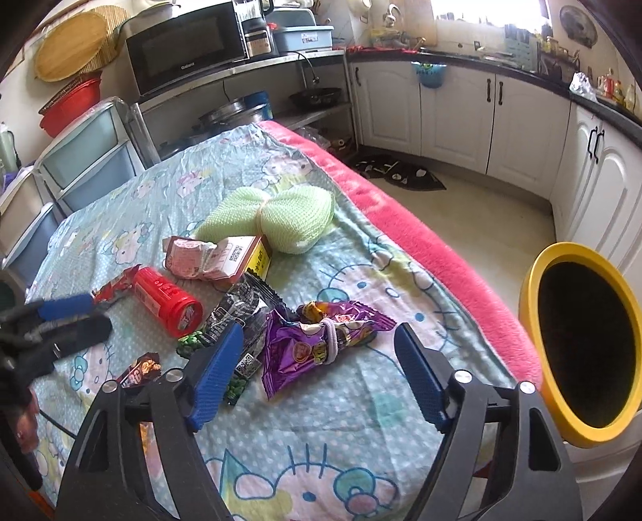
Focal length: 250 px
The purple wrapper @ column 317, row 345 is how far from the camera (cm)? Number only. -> 12.8
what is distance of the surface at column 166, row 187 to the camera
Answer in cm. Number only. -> 39.9
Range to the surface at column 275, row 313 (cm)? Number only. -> 12.1
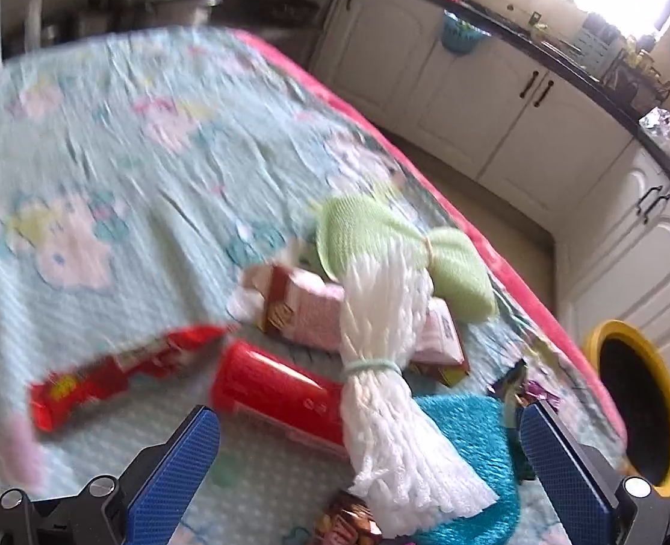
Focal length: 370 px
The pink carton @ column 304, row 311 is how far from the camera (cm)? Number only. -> 19.4
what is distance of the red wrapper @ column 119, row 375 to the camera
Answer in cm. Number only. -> 14.4
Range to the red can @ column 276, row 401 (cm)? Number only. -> 15.3
